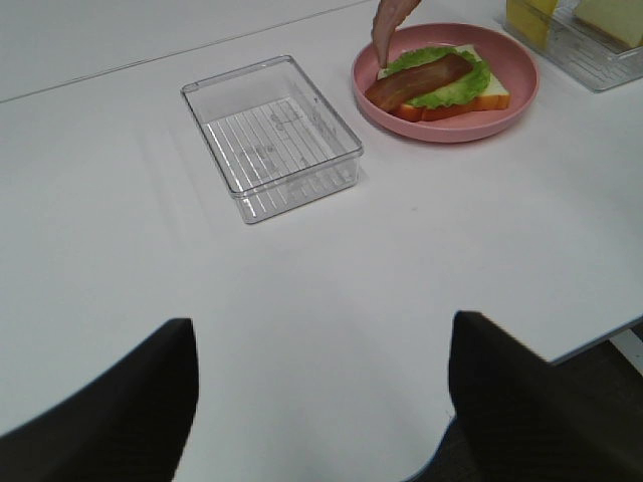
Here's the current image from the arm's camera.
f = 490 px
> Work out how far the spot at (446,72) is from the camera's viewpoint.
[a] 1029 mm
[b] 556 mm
b
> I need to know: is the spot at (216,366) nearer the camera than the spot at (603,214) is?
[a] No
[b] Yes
b
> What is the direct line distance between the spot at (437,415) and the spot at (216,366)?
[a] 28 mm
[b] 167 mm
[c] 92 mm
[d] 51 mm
b
